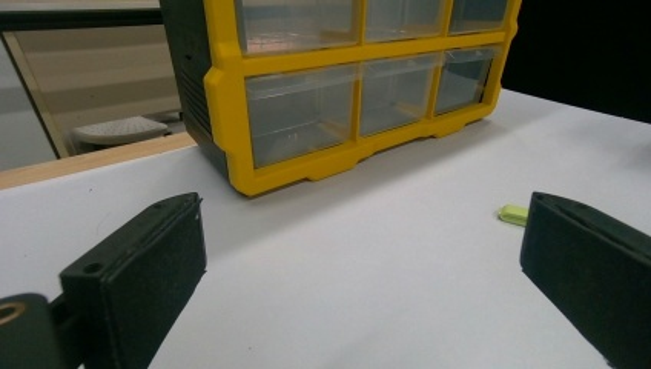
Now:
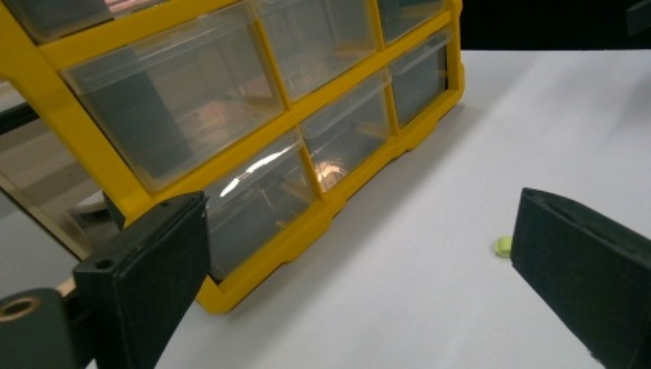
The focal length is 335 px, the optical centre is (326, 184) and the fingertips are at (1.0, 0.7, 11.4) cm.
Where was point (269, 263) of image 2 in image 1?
[297, 171]
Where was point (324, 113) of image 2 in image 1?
[386, 62]
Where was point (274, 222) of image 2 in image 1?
[307, 145]
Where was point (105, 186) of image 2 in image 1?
[212, 23]
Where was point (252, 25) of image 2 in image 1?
out of view
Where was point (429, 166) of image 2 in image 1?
[450, 152]
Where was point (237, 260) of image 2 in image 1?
[271, 159]
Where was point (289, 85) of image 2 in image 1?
[367, 26]
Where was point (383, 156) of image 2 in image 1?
[413, 130]
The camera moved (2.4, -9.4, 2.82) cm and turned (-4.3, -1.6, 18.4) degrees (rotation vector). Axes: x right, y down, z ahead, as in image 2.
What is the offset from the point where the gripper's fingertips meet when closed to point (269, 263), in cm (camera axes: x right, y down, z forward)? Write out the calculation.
Same point in image 1: (297, 171)
Lens distortion: small
Without the rotation = (297, 171) rotated by (4.3, 1.6, -18.4) degrees = (300, 155)
Disparity in y = 155 - 263 = -108 px
Pixels from centre = 155 - 184 = -29 px
Depth = (focal length × move down - pixels from centre × move ahead) / disparity = (335 × (-9.4) - (-29) × 2.82) / (-108) = (-3149 - (-81.78)) / (-108) = -3067.22 / (-108) = 28.4 cm
Right of the camera = (x - centre x) × depth / focal length = (269 - 326) × 28.4 / 335 = -4.8 cm
Down from the camera = (y - centre y) × depth / focal length = (263 - 184) × 28.4 / 335 = 6.7 cm
Offset = (right, down, depth) - fingertips = (-4.8, 6.7, 28.4) - (1.0, 0.7, 11.4) = (-5.8, 6.0, 17.0) cm
Between the fingers? no
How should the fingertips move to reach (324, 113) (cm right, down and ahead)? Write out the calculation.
Same point in image 1: (386, 62)
Lens distortion: small
Without the rotation = (386, 62) rotated by (4.3, 1.6, -18.4) degrees = (350, 18)
Disparity in y = 18 - 113 = -95 px
Pixels from centre = 18 - 184 = -166 px
Depth = (focal length × move down - pixels from centre × move ahead) / disparity = (335 × (-9.4) - (-166) × 2.82) / (-95) = (-3149 - (-468.12)) / (-95) = -2680.88 / (-95) = 28.2 cm
Right of the camera = (x - centre x) × depth / focal length = (324 - 326) × 28.2 / 335 = -0.2 cm
Down from the camera = (y - centre y) × depth / focal length = (113 - 184) × 28.2 / 335 = -6.0 cm
Offset = (right, down, depth) - fingertips = (-0.2, -6.0, 28.2) - (1.0, 0.7, 11.4) = (-1.2, -6.7, 16.8) cm
Between the fingers? no
